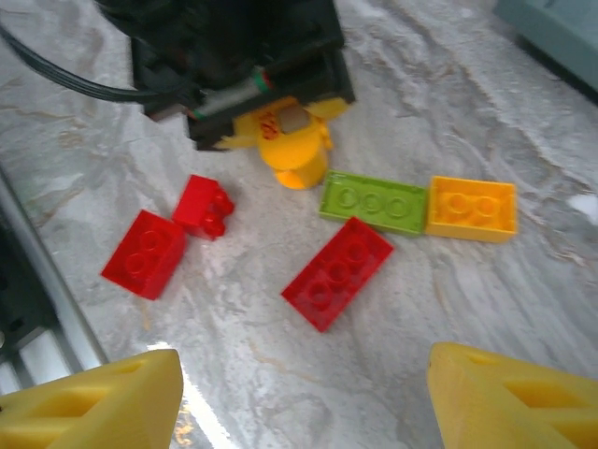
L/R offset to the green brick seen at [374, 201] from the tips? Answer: 47 millimetres right
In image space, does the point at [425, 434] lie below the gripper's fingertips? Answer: yep
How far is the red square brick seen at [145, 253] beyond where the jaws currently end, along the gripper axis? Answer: 125 millimetres
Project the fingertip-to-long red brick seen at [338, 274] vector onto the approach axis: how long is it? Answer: 111 millimetres
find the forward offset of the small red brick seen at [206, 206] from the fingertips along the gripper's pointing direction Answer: 133 millimetres
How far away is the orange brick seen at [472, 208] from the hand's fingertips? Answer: 163 millimetres
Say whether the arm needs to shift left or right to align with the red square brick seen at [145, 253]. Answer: left
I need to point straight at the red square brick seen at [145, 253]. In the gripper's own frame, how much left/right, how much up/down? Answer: 95 millimetres left, 38 millimetres down
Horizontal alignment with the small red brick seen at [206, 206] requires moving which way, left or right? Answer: left
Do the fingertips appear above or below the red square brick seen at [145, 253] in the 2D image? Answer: below
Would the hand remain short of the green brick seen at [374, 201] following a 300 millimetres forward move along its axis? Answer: nope
